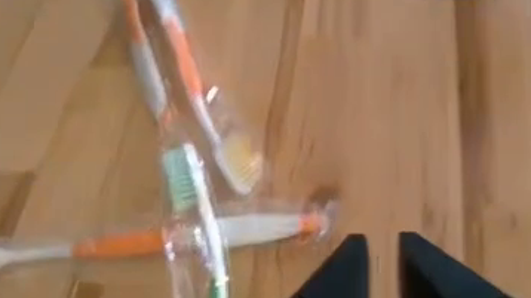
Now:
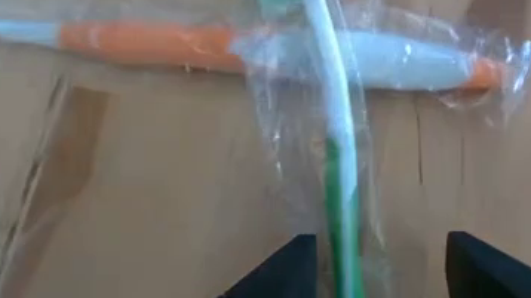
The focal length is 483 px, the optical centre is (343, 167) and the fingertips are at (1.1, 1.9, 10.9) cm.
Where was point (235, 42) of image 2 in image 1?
[168, 238]
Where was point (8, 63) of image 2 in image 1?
[43, 272]
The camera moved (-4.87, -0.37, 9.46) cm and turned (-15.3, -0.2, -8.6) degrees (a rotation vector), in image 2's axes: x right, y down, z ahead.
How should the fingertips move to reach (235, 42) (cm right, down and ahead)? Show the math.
In image 1: (168, 238)
Lens distortion: small
With the camera's turn undone = (168, 238) rotated by (15.3, 0.2, 8.6) degrees = (170, 82)
Shift in x = 170 - 235 = -65 px
Pixels from centre = 170 - 343 = -173 px
Depth = (focal length * move right - pixels from centre * move ahead) / shift = (483 * (-4.87) - (-173) * 9.46) / (-65) = (-2352.21 - (-1636.58)) / (-65) = -715.63 / (-65) = 11.0 cm
Right of the camera = (x - centre x) * depth / focal length = (235 - 343) * 11.0 / 483 = -2.5 cm
Down from the camera = (y - centre y) * depth / focal length = (42 - 167) * 11.0 / 483 = -2.8 cm
From the fingertips = (right, down, depth) - fingertips = (-2.5, -2.8, 11.0) - (1.1, 1.9, 10.9) = (-3.6, -4.7, 0.1) cm
Between the fingers? no
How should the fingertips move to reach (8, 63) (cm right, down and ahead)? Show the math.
In image 1: (43, 272)
Lens distortion: small, but the shift is too small to rely on once the turn is undone
Depth ≈ 13.2 cm
Right of the camera ≈ -9.3 cm
Down from the camera ≈ -2.9 cm
From the fingertips = (right, down, depth) - fingertips = (-9.3, -2.9, 13.2) - (1.1, 1.9, 10.9) = (-10.4, -4.8, 2.3) cm
Between the fingers? no
